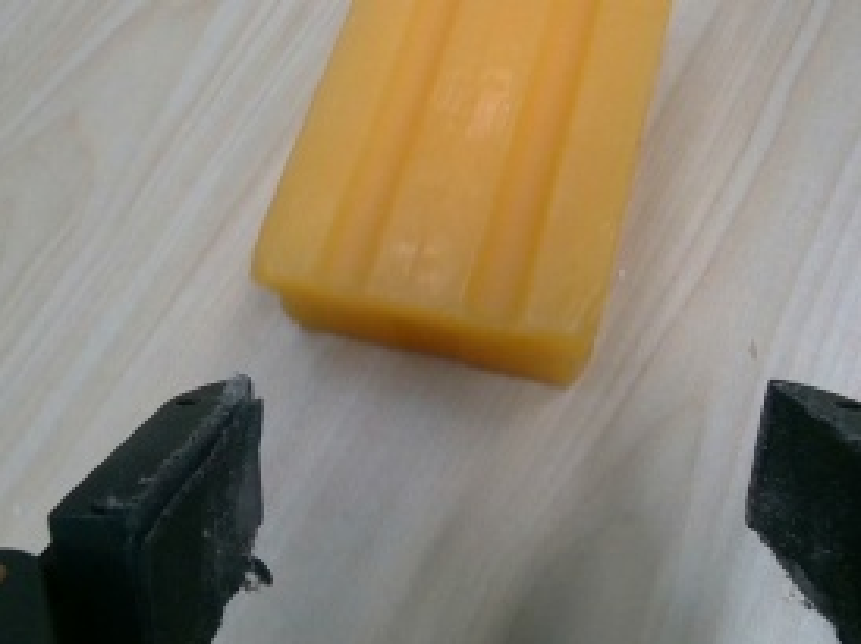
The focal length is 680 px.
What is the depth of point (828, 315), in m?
0.152
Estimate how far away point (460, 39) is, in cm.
14.8
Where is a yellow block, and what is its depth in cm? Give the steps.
Location: (438, 243)
Opposite edges: (308, 122), (627, 195)
Size in the image = √((627 − 308)² + (195 − 122)²) = 327 px
Real size ≈ 6.8 cm
Distance = focal length × real size ÷ size in the image = 680 × 6.8 ÷ 327 = 14.1 cm
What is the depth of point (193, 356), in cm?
16.6
